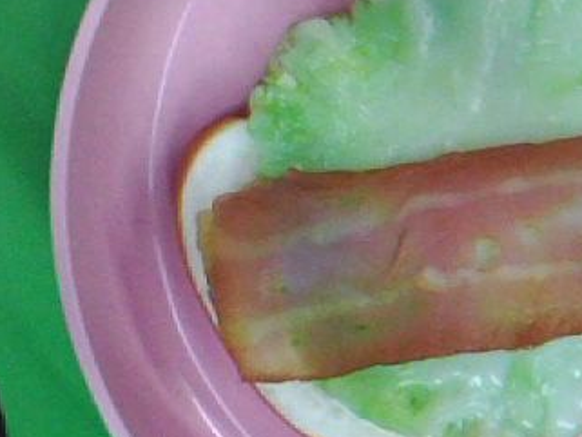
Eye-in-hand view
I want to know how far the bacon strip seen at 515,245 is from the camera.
About 17.7 cm
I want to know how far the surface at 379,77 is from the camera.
About 19.2 cm
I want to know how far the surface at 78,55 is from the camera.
About 18.9 cm
